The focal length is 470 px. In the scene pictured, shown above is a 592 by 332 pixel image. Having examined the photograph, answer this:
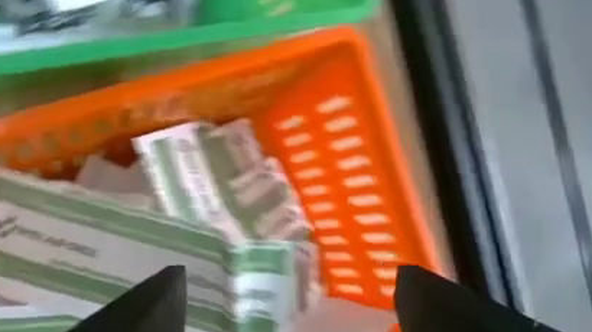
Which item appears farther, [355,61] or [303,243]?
[303,243]

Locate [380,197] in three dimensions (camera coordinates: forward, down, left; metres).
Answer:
(0.163, 0.011, -0.028)

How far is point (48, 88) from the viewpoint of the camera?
15.9 centimetres

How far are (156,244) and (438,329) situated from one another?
0.088 meters

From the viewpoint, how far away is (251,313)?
0.151 metres

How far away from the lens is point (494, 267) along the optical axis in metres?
0.223

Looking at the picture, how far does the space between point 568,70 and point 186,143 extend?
4.766 ft

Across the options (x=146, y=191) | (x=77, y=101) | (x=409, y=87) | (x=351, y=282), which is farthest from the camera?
(x=409, y=87)

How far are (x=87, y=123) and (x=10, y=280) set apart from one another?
48mm

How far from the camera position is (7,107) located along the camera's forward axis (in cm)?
15.4

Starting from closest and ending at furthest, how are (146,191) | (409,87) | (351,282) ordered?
(146,191), (351,282), (409,87)

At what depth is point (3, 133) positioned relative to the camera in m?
0.110

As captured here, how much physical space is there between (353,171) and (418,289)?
78mm

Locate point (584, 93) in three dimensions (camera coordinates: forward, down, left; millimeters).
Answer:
(1383, -197, -790)

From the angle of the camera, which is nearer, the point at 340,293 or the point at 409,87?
the point at 340,293

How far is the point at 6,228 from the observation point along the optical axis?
121 millimetres

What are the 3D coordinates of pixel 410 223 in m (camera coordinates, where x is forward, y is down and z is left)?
(0.156, 0.019, -0.037)

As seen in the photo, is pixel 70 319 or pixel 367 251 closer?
pixel 70 319

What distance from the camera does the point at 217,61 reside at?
0.444ft

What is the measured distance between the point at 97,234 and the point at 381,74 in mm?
146

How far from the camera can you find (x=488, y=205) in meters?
0.229

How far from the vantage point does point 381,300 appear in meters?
0.172

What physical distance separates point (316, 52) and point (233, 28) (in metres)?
0.029
